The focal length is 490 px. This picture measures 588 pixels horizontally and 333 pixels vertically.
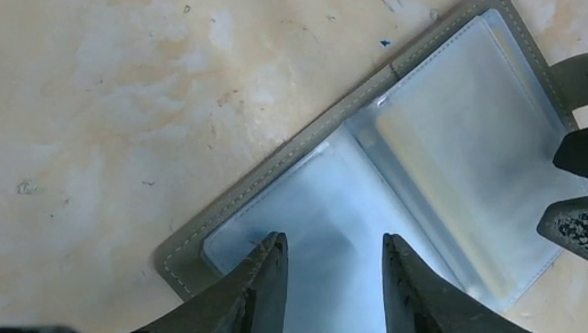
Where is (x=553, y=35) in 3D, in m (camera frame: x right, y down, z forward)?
(0.114, -0.057, 0.208)

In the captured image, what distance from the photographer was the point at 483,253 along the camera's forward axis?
185mm

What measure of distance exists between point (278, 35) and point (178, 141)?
0.157ft

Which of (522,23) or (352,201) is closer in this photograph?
(352,201)

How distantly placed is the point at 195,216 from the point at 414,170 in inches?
3.13

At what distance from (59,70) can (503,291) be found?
0.564 ft

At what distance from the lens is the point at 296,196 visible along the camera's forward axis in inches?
6.39

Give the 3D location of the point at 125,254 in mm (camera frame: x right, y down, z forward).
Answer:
(-48, 25, 144)

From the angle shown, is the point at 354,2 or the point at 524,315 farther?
the point at 524,315

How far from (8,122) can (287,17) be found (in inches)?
3.45

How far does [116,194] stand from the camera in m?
0.144

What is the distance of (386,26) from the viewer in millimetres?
178

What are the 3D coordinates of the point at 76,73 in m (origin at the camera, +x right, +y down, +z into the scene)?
(-0.060, -0.026, 0.143)

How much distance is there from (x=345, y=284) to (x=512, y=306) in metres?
0.079

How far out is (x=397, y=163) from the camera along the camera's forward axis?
0.576 ft

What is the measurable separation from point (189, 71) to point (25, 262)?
0.229 ft

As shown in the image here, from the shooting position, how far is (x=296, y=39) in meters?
0.166

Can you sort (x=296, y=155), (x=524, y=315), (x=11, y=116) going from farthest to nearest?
(x=524, y=315) → (x=296, y=155) → (x=11, y=116)

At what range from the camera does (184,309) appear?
90mm

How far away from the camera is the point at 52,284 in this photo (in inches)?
5.42

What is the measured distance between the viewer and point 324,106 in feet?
0.552

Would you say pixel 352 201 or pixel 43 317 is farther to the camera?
pixel 352 201

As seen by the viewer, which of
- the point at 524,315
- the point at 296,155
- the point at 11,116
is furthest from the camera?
the point at 524,315
